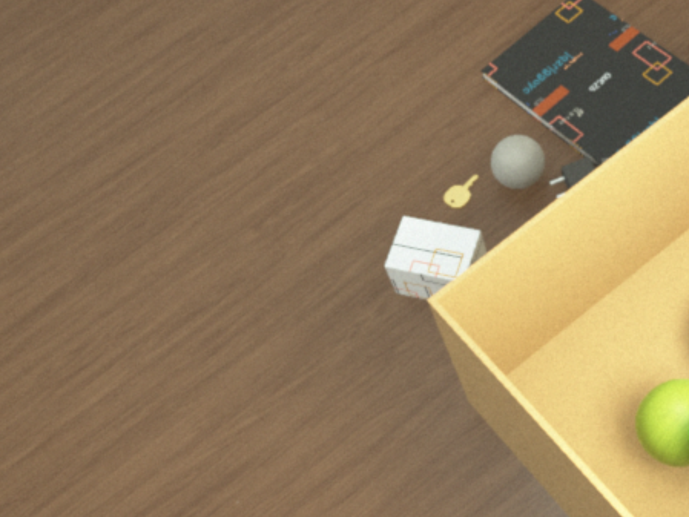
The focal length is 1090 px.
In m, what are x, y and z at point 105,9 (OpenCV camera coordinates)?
(-0.310, -0.323, 1.440)

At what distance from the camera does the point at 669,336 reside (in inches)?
40.43

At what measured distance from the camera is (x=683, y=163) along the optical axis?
965mm

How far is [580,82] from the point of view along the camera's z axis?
1185mm

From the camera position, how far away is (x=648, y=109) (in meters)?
1.145

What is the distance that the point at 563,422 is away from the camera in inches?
39.88

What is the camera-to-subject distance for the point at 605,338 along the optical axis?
104.3cm

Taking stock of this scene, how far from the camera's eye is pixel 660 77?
116.1 centimetres

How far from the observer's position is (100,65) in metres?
1.393

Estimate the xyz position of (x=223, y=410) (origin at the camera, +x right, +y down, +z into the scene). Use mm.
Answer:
(-122, 153, 1113)

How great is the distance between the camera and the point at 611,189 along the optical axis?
3.000ft

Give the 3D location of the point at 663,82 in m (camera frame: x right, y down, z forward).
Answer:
(0.346, -0.192, 1.158)
